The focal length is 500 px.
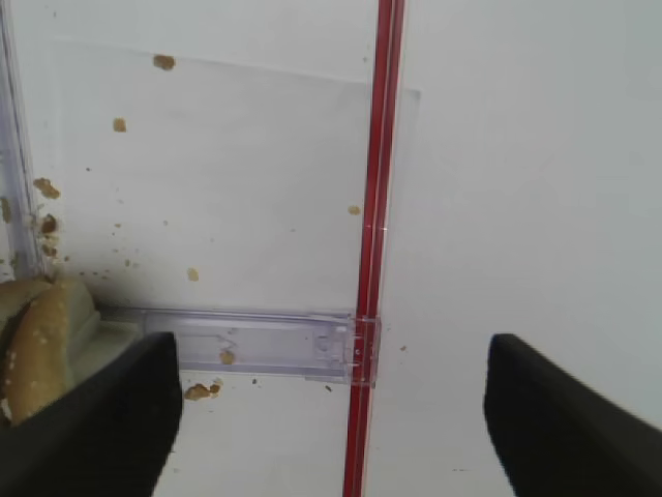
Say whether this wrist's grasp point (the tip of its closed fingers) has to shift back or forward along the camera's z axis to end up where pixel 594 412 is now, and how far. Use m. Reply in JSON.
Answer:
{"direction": "back", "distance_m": 0.036}

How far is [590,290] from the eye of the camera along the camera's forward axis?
0.817 ft

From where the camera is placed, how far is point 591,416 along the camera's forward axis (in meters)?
0.082

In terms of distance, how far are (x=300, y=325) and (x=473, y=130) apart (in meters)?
0.125

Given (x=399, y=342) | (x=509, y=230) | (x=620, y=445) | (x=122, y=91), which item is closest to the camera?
(x=620, y=445)

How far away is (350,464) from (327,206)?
0.151m

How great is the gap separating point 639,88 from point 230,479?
0.285m

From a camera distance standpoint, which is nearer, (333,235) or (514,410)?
(514,410)

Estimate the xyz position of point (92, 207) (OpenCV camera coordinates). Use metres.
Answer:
(-0.112, -0.012, 0.236)

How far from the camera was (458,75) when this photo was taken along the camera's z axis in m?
0.216

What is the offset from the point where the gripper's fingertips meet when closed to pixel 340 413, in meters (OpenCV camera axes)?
(0.004, 0.065, 0.155)

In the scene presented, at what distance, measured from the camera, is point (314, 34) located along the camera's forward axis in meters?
0.211

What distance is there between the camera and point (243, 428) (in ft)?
0.909

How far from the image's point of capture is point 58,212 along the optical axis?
0.237 m

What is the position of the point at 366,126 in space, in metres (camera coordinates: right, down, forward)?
(0.014, -0.047, 0.223)

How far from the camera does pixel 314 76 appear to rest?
0.709ft

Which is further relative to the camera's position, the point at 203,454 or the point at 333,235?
the point at 203,454

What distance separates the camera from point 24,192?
0.765ft

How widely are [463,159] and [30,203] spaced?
0.655 feet

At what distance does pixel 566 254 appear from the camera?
0.243 metres

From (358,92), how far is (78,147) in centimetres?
12.7

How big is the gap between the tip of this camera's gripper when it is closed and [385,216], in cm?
12.7

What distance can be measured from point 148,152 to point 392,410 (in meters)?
0.180

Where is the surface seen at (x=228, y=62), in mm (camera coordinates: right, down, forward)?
(-45, -72, 214)

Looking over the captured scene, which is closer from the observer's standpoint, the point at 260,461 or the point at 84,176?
the point at 84,176

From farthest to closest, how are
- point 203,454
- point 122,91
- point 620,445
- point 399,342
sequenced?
point 203,454
point 399,342
point 122,91
point 620,445

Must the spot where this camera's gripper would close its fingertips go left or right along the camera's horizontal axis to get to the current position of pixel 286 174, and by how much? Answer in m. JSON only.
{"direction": "left", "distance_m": 0.022}
